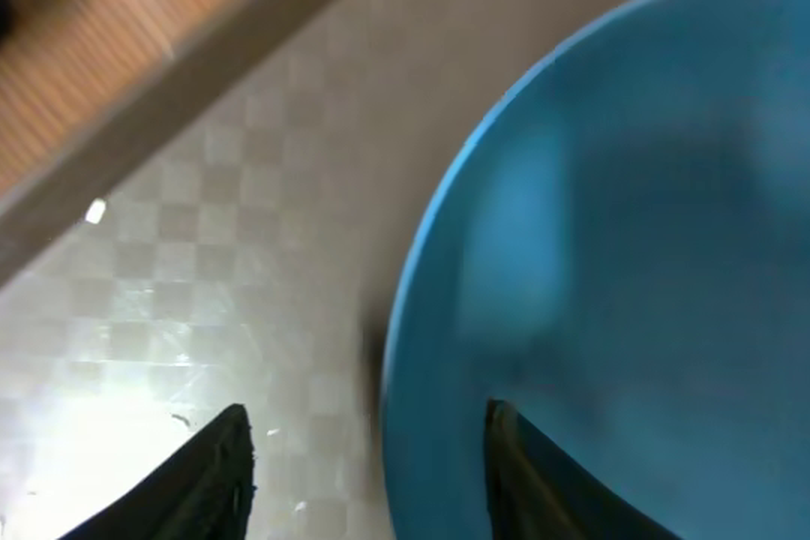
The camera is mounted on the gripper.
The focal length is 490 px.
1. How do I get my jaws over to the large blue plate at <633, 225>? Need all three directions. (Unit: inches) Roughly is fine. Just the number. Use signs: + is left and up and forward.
[-3, +1, +3]
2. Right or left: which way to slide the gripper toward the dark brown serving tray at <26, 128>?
left
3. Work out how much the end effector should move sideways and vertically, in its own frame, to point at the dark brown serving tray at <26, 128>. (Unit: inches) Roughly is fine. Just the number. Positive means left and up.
[+4, +2]
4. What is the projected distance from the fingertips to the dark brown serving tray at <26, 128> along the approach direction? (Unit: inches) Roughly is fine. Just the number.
3
